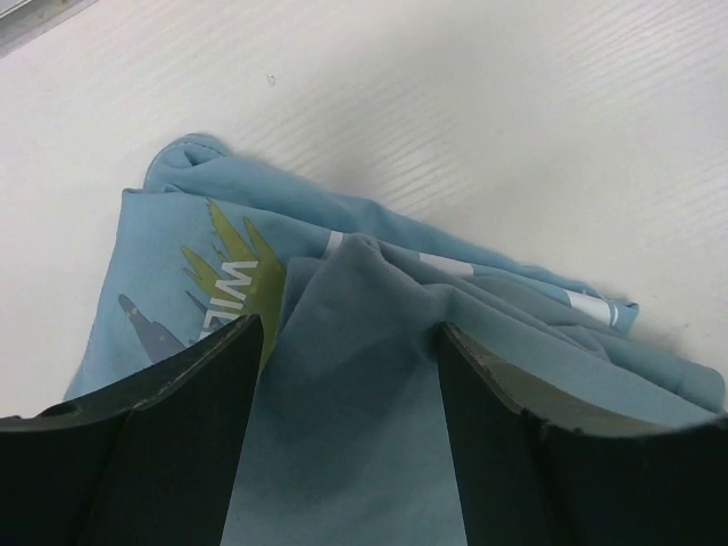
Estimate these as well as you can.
Tell which is farther away: the slate-teal shirt at 354,456 or the white table at 512,114. the white table
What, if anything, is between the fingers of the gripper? A bunched-up fold of blue-grey fabric is between the gripper's fingers.
Quick check: how far is the slate-teal shirt at 354,456 from the light-blue shirt at 160,228? [inches] 4.4 inches
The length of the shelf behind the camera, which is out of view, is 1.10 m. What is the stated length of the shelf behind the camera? 1.10 m
what depth is the light-blue shirt at 160,228 at
[inches] 6.8 inches
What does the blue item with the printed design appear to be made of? It appears to be made of soft fabric.
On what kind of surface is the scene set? A plain, whitish flat surface
